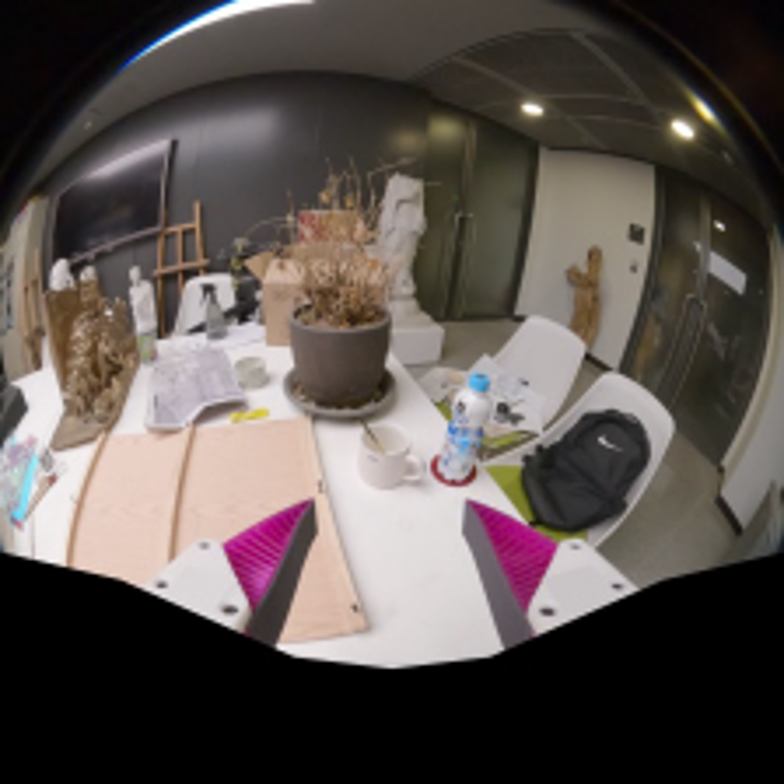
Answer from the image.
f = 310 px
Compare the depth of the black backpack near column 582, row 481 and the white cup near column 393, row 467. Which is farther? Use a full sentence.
Of the pair the black backpack near column 582, row 481 and the white cup near column 393, row 467, the one farther out is the black backpack.
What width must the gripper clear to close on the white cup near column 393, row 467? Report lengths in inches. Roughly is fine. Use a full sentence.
The white cup near column 393, row 467 is roughly 4 in across.
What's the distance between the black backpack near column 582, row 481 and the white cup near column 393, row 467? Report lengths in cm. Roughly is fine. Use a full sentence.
The 3D distance between the black backpack near column 582, row 481 and the white cup near column 393, row 467 comes to 66 cm.
